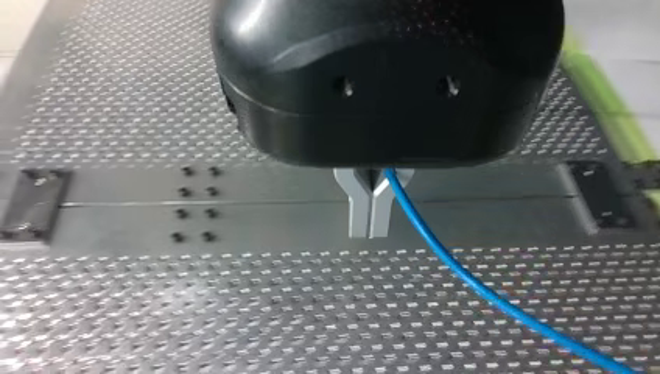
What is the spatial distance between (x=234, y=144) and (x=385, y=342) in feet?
0.975

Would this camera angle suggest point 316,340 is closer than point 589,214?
Yes

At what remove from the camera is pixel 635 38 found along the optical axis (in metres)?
0.767

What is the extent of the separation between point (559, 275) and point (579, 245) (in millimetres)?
50

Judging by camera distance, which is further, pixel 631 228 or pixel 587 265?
pixel 631 228

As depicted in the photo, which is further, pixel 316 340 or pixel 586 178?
pixel 586 178

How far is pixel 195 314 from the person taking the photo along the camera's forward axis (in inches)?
17.33

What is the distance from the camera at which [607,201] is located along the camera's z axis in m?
0.541

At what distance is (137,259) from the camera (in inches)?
18.55

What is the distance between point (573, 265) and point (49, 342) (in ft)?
1.658

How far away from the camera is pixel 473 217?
0.523m

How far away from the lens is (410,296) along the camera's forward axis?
0.459 metres

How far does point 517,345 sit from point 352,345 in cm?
15.2

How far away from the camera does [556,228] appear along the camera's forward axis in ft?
1.704

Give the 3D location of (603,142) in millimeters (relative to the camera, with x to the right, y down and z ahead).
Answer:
(343, -76, 608)

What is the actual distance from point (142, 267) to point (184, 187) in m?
0.103

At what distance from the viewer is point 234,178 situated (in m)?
0.541

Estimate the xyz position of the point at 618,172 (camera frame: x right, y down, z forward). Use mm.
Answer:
(344, -36, 576)

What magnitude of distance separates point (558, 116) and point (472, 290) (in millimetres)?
309

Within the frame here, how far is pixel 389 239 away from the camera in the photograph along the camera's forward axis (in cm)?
50.0

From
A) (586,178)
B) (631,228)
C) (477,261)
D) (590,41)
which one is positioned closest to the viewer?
(477,261)

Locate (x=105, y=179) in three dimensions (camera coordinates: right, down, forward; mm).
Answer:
(-257, -24, 531)

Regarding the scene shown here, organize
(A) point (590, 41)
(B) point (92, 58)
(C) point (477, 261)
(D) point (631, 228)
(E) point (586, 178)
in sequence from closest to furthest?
1. (C) point (477, 261)
2. (D) point (631, 228)
3. (E) point (586, 178)
4. (B) point (92, 58)
5. (A) point (590, 41)
